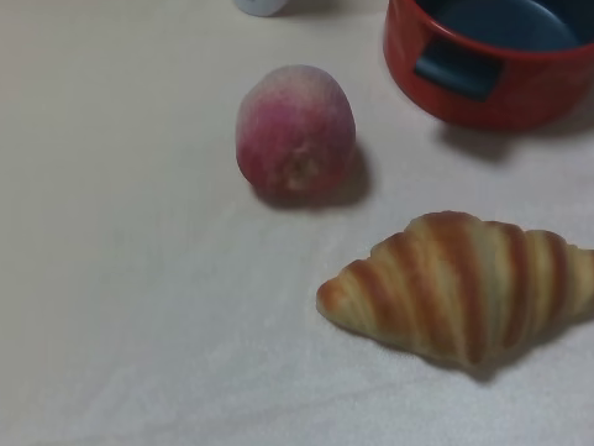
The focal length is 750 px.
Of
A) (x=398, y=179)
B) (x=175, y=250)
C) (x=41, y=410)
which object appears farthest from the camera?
(x=398, y=179)

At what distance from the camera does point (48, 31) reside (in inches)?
19.91

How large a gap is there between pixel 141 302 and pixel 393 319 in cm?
13.3

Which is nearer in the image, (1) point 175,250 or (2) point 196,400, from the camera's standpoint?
(2) point 196,400

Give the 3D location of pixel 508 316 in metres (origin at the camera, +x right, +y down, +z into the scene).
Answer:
(0.101, 0.045, 0.367)

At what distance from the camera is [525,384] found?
386 millimetres

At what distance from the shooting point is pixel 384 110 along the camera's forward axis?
48.4 centimetres

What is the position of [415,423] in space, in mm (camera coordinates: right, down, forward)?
(58, 98, 371)

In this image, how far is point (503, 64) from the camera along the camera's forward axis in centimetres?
42.3

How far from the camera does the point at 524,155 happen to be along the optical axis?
18.52 inches

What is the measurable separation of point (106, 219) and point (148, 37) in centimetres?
14.9

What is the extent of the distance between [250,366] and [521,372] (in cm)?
13.8

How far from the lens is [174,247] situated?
0.417 metres

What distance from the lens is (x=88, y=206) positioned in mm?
429

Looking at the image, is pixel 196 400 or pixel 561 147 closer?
pixel 196 400

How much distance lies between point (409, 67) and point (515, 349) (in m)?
0.184

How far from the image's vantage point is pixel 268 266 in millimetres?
415

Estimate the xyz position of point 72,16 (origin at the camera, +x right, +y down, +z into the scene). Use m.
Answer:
(-0.154, -0.142, 0.514)

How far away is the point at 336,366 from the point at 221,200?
0.120 m

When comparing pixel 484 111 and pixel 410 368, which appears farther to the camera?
pixel 484 111

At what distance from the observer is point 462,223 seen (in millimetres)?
387

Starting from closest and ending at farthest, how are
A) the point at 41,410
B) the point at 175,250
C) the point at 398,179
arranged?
the point at 41,410 → the point at 175,250 → the point at 398,179

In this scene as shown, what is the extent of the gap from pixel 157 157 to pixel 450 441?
0.231m
